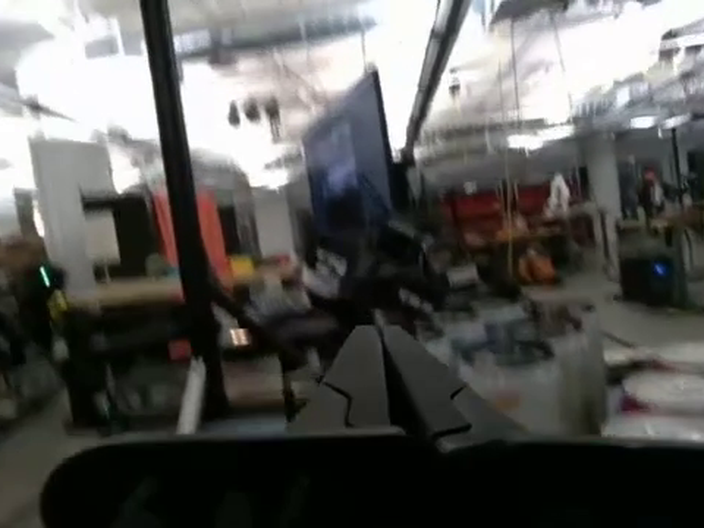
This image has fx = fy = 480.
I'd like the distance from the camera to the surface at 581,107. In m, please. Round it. 4.74 meters
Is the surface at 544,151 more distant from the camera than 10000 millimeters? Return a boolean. False
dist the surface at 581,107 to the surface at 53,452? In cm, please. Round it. 533 centimeters
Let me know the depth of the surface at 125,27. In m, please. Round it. 3.59 meters
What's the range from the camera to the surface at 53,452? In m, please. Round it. 3.00 meters
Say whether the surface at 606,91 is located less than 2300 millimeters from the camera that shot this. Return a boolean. False
